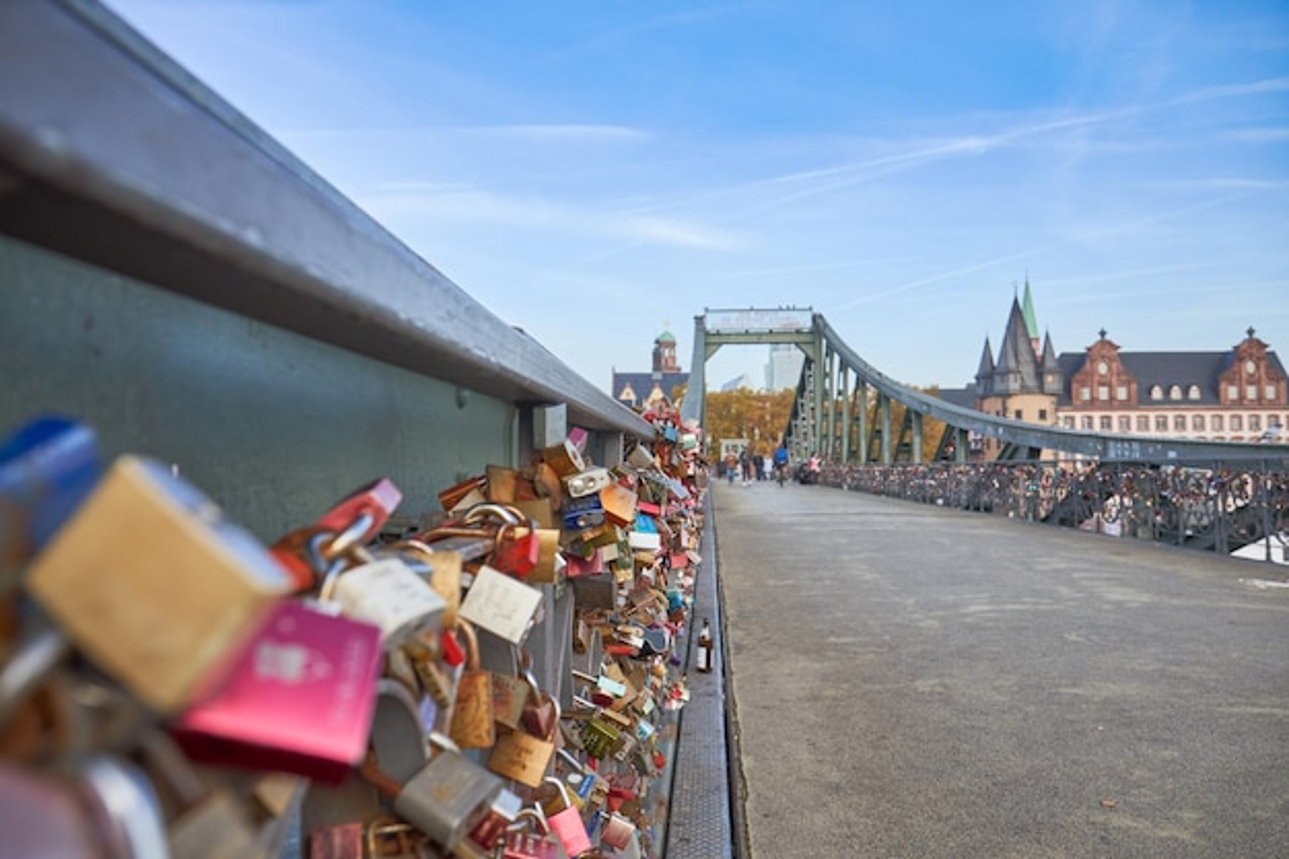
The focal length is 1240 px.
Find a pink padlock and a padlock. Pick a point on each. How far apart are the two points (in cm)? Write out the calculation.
Pink padlock: at (291, 697), depth ≈ 26.9 cm
Padlock: at (155, 583), depth ≈ 26.6 cm
Offset in the image plane ≈ 3.8 cm
Depth offset = 26.9 - 26.6 = 0.3 cm
Total distance = √(offset in the image plane² + depth offset²) = √(3.8² + 0.3²) = 3.8 cm
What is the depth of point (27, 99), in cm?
26.7
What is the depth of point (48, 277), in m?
0.276
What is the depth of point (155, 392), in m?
0.280
